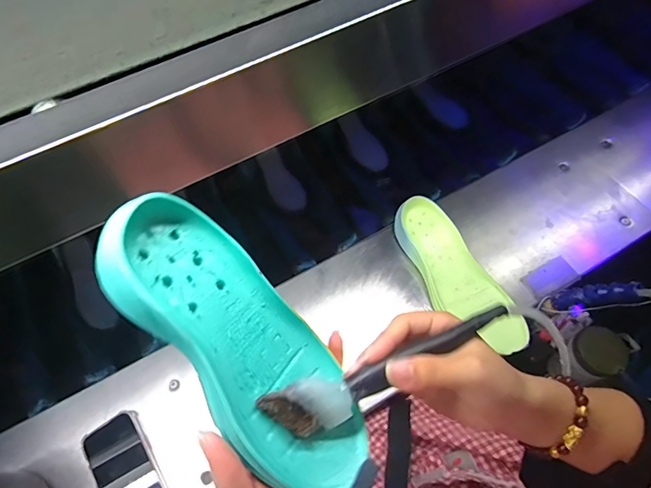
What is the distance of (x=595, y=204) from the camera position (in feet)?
2.420

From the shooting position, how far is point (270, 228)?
0.811m

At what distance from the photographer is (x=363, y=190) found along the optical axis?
826 mm

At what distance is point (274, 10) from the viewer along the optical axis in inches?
14.41

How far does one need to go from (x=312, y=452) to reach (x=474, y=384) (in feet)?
0.341

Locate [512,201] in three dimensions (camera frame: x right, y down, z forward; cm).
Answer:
(33.0, -7.4, 72.7)

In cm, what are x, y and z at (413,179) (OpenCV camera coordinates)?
(17.7, -12.7, 82.4)

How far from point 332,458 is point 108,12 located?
16.34 inches

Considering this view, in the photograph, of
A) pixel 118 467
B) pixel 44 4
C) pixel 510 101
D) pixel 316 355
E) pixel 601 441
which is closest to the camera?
pixel 316 355

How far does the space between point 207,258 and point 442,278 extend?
1.552ft

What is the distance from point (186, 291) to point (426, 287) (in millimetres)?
488

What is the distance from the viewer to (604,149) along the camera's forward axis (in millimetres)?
791

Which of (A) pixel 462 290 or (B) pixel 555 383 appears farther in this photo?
(A) pixel 462 290

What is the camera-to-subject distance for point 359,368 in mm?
255

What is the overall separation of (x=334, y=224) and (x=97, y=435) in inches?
20.04

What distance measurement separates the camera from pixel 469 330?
0.892 ft

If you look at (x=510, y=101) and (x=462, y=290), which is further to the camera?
(x=510, y=101)

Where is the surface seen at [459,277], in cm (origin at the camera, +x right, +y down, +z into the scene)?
(21.3, 5.3, 65.6)

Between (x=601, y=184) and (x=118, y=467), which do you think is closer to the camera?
(x=118, y=467)

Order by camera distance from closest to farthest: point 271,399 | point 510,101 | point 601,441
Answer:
point 271,399, point 601,441, point 510,101

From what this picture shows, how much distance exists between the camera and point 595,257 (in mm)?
679

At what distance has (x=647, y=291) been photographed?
49.3cm

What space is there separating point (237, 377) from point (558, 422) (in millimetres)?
221
